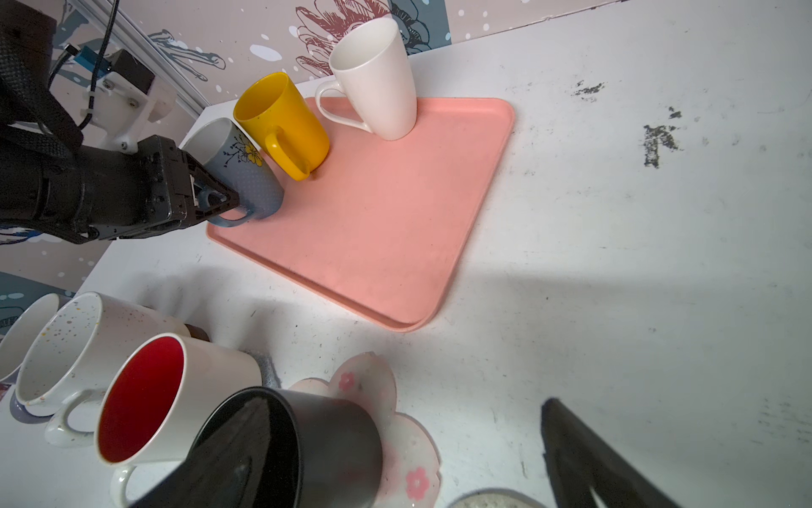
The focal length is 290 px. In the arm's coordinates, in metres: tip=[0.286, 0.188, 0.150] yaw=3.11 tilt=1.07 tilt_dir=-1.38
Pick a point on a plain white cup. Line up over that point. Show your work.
Plain white cup: pixel (370, 67)
Where the gripper would land: (473, 427)
Offset right in the picture ≈ -0.045 m
Offset up in the picture ≈ 0.288 m
Picture right, in the arm's axes = (cos(yaw), sin(yaw)) = (cos(3.11), sin(3.11)) = (-1.000, 0.032)
Picture up, in the arm's axes = (-sin(yaw), cos(yaw)) = (-0.032, -1.000)
Move = offset right × picture right + offset up × picture up = -0.045 × (-1.000, 0.032) + 0.288 × (-0.032, -1.000) = (0.036, -0.289) m
New position = tip + move = (0.286, 0.188) + (0.036, -0.289) = (0.322, -0.101) m
Distance to move = √(0.036² + (-0.289)²) = 0.291 m
Lined up before the move (within 0.02 m)? 0.291 ≥ 0.02, so no
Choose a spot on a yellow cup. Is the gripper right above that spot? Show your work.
Yellow cup: pixel (275, 115)
Where the gripper would land: (473, 427)
Offset right in the picture ≈ -0.169 m
Offset up in the picture ≈ 0.289 m
Picture right, in the arm's axes = (cos(yaw), sin(yaw)) = (cos(3.11), sin(3.11)) = (-1.000, 0.032)
Picture up, in the arm's axes = (-sin(yaw), cos(yaw)) = (-0.032, -1.000)
Move = offset right × picture right + offset up × picture up = -0.169 × (-1.000, 0.032) + 0.289 × (-0.032, -1.000) = (0.160, -0.294) m
New position = tip + move = (0.286, 0.188) + (0.160, -0.294) = (0.446, -0.106) m
Distance to move = √(0.160² + (-0.294)²) = 0.335 m
Lined up (within 0.02 m)? 0.335 ≥ 0.02, so no
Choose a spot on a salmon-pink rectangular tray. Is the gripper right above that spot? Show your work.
Salmon-pink rectangular tray: pixel (365, 235)
Where the gripper would land: (473, 427)
Offset right in the picture ≈ -0.095 m
Offset up in the picture ≈ 0.175 m
Picture right, in the arm's axes = (cos(yaw), sin(yaw)) = (cos(3.11), sin(3.11)) = (-1.000, 0.032)
Picture up, in the arm's axes = (-sin(yaw), cos(yaw)) = (-0.032, -1.000)
Move = offset right × picture right + offset up × picture up = -0.095 × (-1.000, 0.032) + 0.175 × (-0.032, -1.000) = (0.089, -0.178) m
New position = tip + move = (0.286, 0.188) + (0.089, -0.178) = (0.375, 0.010) m
Distance to move = √(0.089² + (-0.178)²) = 0.199 m
Lined up (within 0.02 m)? 0.199 ≥ 0.02, so no
